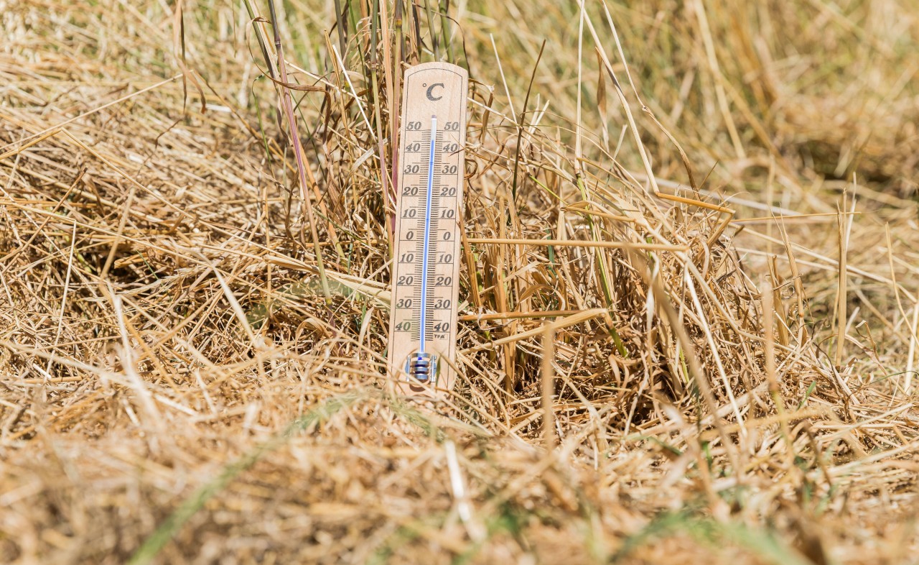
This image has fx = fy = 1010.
Query: Check whether the thermometer seen at x=427, y=228 measures more than 2.4 inches from side to side. True or false?
Result: False.
Query: Tell me the actual length of the thermometer seen at x=427, y=228. Measure in inches. A rough figure will do.
Result: 8
Query: So how far away from us is the thermometer seen at x=427, y=228 in this picture in inches? A rough figure will do.
Result: 24
Query: Could you tell me how long the glass capillary tube is in the real world in inches? A rough figure will do.
Result: 6
